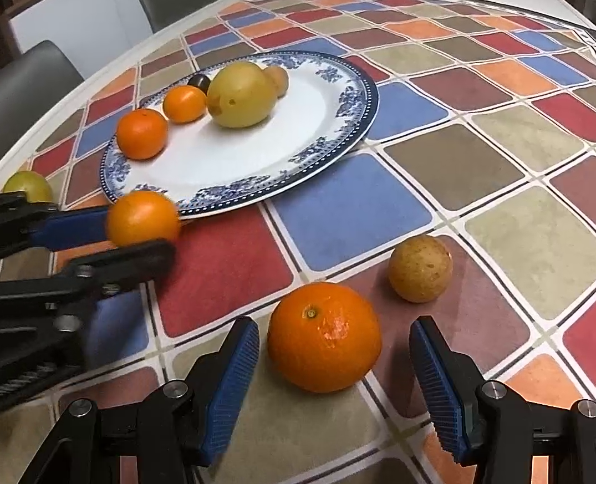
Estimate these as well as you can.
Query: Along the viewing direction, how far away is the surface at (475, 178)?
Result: ~174 mm
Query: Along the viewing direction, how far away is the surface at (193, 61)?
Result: ~369 mm
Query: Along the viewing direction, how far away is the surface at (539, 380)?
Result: ~103 mm
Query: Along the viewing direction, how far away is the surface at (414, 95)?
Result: ~237 mm
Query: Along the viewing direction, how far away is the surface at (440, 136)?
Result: ~202 mm
